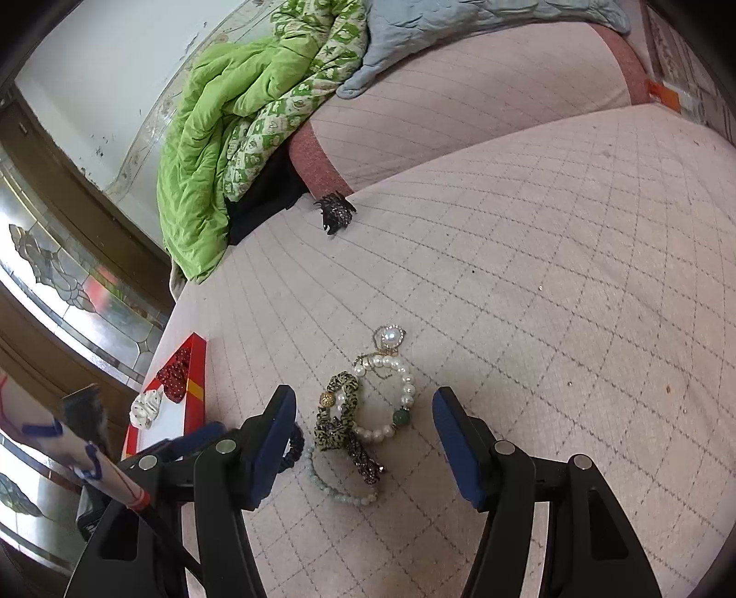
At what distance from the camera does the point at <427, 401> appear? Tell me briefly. Relative to the camera, the point at <427, 401> sits at a depth of 192 mm.
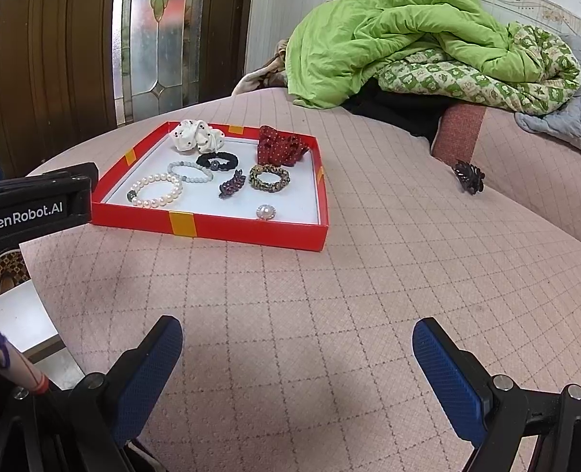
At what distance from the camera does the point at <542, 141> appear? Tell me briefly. Relative to the camera, the point at <542, 141> sits at a depth of 474 mm.
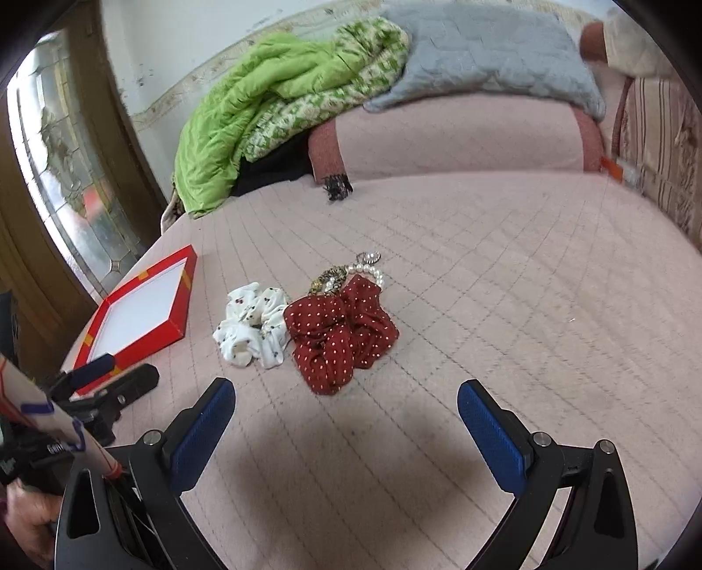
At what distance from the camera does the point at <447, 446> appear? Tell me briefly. Relative to the camera, the point at <447, 446> sits at a depth of 149 mm.
